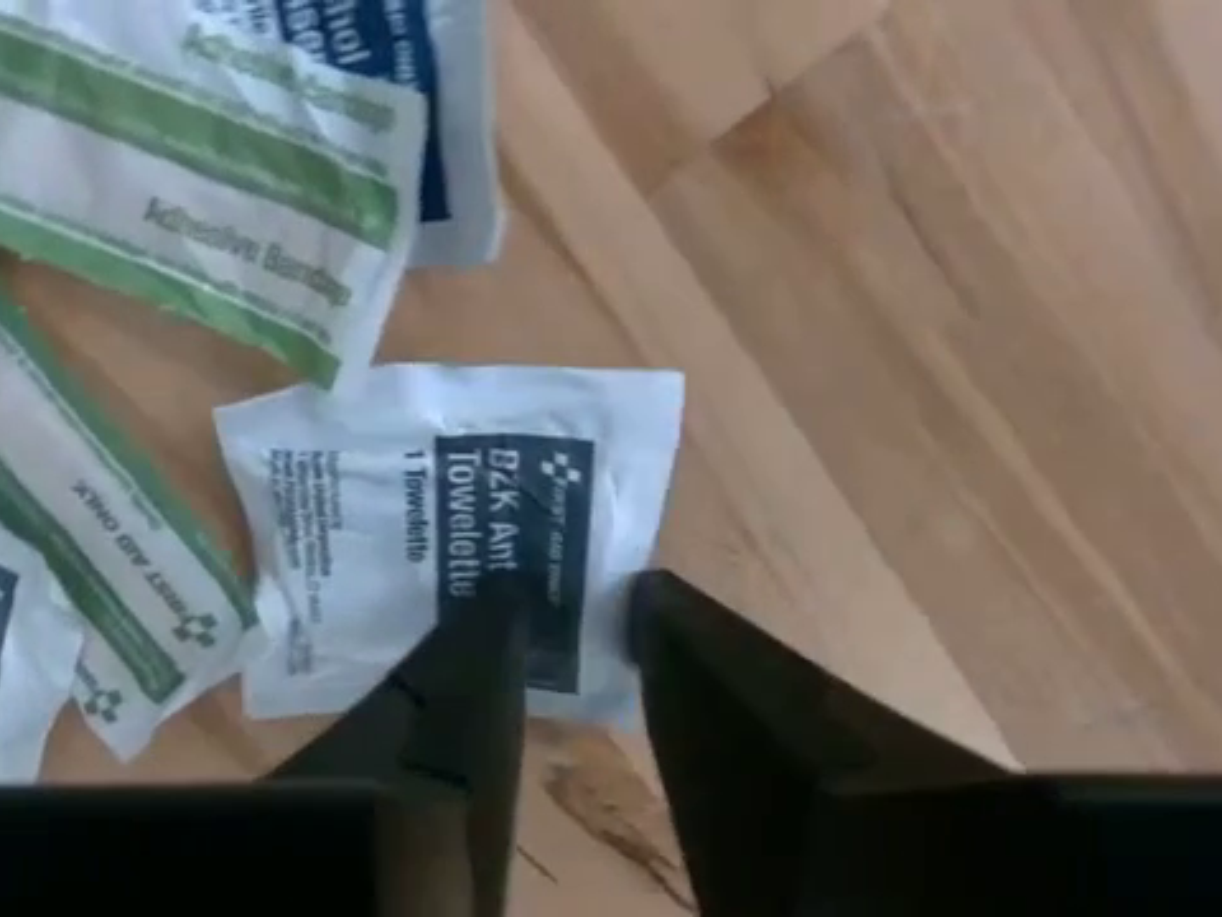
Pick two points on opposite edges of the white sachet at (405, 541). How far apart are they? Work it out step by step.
True size ≈ 3.9 cm
Opposite edges: (255, 538), (650, 546)
Size in the image = √((650 − 255)² + (546 − 538)²) = 395 px
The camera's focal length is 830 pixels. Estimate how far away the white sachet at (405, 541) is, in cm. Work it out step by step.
Distance from the camera = focal length × true size ÷ size in the image = 830 × 3.9 ÷ 395 = 8.2 cm
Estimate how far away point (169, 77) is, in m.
0.07
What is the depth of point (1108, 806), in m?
0.04
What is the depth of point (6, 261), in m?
0.08
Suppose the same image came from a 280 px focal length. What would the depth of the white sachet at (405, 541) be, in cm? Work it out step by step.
Distance from the camera = focal length × true size ÷ size in the image = 280 × 3.9 ÷ 395 = 2.8 cm
